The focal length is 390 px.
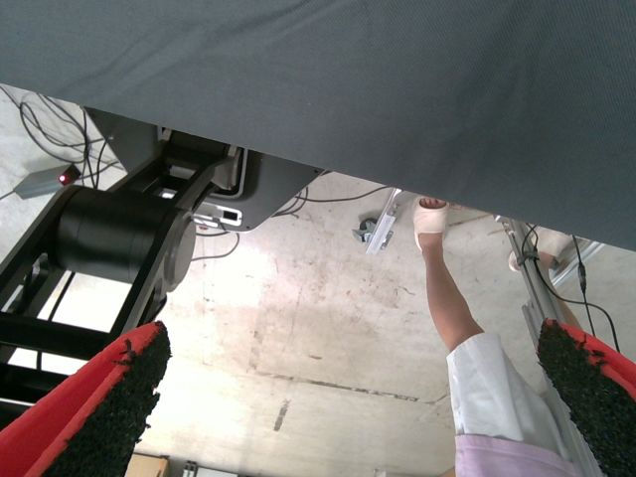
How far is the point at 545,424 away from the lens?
2.584 feet

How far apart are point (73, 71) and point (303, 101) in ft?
0.421

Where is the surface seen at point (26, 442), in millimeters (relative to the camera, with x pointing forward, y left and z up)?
(60, 46, -31)

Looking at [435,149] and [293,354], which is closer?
[435,149]

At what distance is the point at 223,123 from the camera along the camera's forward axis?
22.4 cm

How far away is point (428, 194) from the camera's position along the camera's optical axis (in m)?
0.246

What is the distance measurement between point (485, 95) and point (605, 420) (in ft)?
0.563

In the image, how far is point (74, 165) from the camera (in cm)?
123.3

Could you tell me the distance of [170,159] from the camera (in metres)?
0.828

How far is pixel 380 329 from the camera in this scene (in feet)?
5.794

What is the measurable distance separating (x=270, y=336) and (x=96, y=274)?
1.443 metres

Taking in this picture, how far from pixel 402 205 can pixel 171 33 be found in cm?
112.1

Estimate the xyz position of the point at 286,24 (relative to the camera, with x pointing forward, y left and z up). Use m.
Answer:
(0.185, 0.016, 0.108)

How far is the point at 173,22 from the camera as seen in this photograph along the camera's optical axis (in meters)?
0.188

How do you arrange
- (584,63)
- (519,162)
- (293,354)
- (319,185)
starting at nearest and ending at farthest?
(584,63)
(519,162)
(319,185)
(293,354)

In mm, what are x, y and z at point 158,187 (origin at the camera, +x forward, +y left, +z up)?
(828, 351, 127)

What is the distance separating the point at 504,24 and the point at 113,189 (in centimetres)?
60.0

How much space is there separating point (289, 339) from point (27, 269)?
1522 millimetres

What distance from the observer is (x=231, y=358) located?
2.064 metres

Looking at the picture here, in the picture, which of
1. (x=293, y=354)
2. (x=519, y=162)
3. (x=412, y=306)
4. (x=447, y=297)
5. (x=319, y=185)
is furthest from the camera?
(x=293, y=354)

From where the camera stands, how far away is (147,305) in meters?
0.463

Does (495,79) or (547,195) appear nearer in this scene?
(495,79)

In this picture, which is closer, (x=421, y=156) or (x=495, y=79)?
(x=495, y=79)
